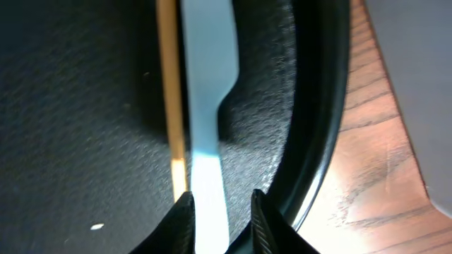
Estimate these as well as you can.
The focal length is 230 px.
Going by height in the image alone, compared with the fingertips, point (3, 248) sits lower.
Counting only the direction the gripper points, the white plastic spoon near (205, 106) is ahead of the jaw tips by 3 centimeters.
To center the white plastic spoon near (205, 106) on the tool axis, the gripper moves 1 centimeter left and 3 centimeters up.
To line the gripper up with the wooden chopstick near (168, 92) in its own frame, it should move 3 centimeters left and 4 centimeters up.
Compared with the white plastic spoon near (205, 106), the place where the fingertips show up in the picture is lower.
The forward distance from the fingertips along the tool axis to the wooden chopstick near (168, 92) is 3 centimeters.
